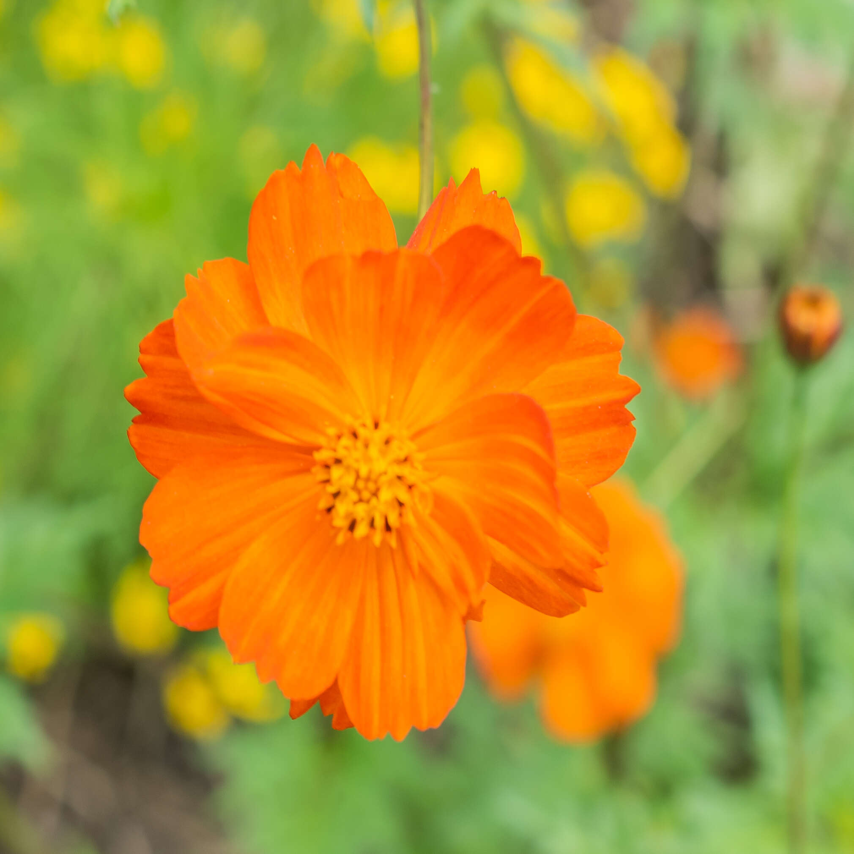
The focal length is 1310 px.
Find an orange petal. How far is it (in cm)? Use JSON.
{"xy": [296, 599], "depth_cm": 14.2}
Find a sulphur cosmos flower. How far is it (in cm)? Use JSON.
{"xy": [374, 445], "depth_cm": 14.6}
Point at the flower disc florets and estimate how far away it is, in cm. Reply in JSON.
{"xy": [370, 480], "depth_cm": 14.4}
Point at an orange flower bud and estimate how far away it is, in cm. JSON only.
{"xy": [809, 322], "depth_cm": 18.8}
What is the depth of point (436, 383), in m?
0.14
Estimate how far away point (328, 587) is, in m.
0.14
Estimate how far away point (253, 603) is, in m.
0.14
